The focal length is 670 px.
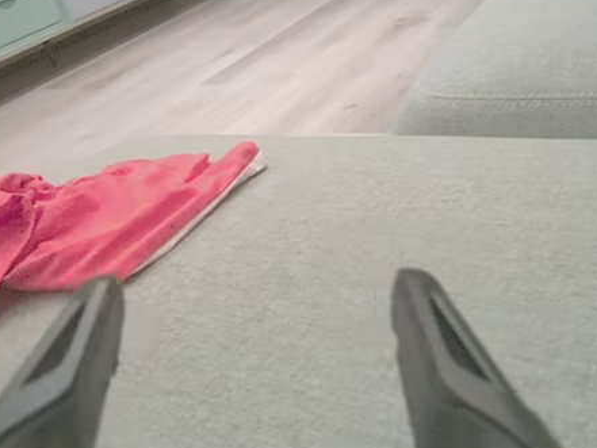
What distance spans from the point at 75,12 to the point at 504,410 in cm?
269.6

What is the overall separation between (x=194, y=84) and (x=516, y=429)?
200.6 centimetres

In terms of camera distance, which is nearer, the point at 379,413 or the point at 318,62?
the point at 379,413

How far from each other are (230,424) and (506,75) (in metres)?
0.461

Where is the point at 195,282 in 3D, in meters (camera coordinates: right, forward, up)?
(-0.053, 0.336, -0.030)

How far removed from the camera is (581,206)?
33.1cm

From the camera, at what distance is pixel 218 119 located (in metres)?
1.677

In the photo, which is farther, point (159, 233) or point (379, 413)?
point (159, 233)

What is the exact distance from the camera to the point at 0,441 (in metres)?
0.073

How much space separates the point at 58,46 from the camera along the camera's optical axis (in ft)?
9.428

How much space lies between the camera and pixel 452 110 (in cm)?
61.7

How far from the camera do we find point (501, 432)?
0.250ft

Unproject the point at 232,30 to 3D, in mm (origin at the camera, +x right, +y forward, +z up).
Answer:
(-251, 2513, 726)

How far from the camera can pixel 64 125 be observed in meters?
1.928

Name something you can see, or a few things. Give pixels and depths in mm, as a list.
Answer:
- garment (30, 234): 361 mm

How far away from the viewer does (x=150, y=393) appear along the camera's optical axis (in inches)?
10.69

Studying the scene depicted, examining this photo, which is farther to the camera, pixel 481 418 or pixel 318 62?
pixel 318 62

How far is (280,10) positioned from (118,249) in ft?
7.973
